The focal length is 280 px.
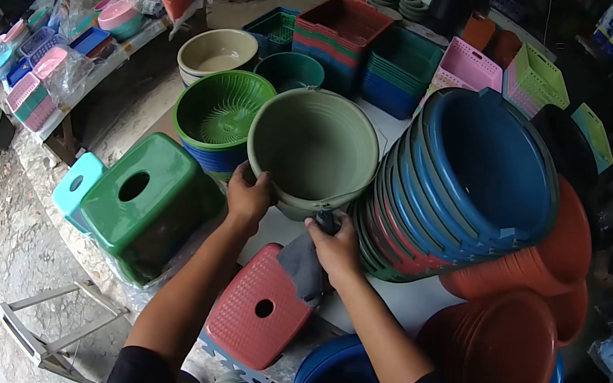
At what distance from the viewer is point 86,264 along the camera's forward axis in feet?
3.942

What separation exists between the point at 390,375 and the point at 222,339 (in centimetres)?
36.4

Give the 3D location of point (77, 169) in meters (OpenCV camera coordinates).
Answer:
(-0.800, -0.086, 0.745)

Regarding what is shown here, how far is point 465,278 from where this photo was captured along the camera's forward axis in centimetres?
66.5

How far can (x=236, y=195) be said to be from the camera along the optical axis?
1.446 ft

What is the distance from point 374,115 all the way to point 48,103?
185.8 centimetres

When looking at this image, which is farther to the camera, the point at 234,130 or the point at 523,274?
the point at 234,130

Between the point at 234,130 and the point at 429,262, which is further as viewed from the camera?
the point at 234,130

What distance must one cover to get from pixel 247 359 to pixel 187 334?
0.891 feet

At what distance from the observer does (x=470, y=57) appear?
3.295 ft

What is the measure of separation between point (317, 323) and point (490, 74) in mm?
1262

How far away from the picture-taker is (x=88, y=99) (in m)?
1.547

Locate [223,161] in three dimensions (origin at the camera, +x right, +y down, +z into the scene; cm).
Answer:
(-24.0, -8.9, 79.8)

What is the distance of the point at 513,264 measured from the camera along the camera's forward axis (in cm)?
48.5

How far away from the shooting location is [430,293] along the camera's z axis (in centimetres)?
89.2

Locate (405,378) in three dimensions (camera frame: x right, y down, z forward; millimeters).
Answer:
(135, 246, 299)

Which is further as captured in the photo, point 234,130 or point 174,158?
point 234,130

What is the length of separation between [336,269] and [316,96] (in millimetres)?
350

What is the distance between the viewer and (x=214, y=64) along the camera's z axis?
108.1 centimetres

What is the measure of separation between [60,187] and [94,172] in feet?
0.528

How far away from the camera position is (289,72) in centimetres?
108.7
